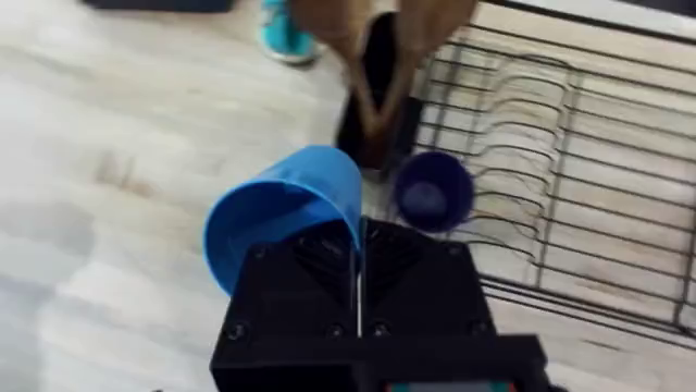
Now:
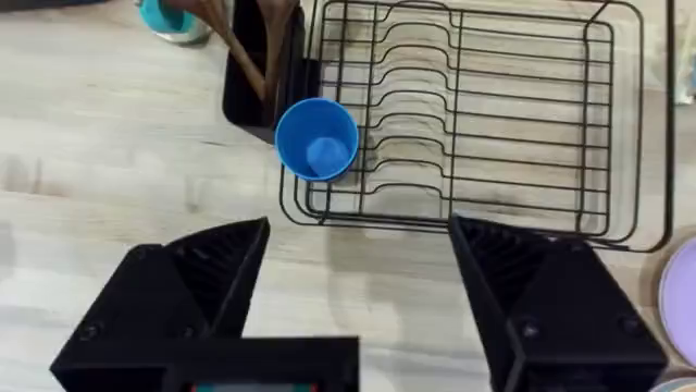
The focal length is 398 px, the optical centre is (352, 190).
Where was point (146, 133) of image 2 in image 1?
[239, 146]
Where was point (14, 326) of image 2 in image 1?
[80, 318]
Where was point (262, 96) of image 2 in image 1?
[370, 131]
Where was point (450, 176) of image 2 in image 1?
[545, 242]
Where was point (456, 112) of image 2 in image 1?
[560, 175]
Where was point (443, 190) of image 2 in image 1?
[535, 255]
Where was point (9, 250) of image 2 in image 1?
[88, 241]
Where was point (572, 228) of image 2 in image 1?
[669, 318]
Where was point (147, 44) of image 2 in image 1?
[254, 58]
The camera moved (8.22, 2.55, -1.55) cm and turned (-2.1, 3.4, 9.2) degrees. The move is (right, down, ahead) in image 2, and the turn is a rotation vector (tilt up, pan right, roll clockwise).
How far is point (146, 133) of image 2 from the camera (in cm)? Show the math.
Same point in image 1: (239, 146)
Lens distortion: small
Without the rotation = (239, 146) rotated by (2.1, -3.4, -9.2) degrees = (206, 151)
Disparity in x = 206 - 146 = 60 px
Pixels from centre = 206 - 352 = -146 px
Depth = (focal length * move right - pixels from centre * move ahead) / disparity = (398 * 8.22 - (-146) * (-1.55)) / 60 = (3271.56 - 226.3) / 60 = 3045.26 / 60 = 50.8 cm
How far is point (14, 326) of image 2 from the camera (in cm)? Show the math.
Same point in image 1: (80, 318)
Lens distortion: small
Without the rotation = (80, 318) rotated by (2.1, -3.4, -9.2) degrees = (72, 352)
Disparity in x = 72 - 14 = 58 px
Pixels from centre = 72 - 352 = -280 px
Depth = (focal length * move right - pixels from centre * move ahead) / disparity = (398 * 8.22 - (-280) * (-1.55)) / 58 = (3271.56 - 434) / 58 = 2837.56 / 58 = 48.9 cm
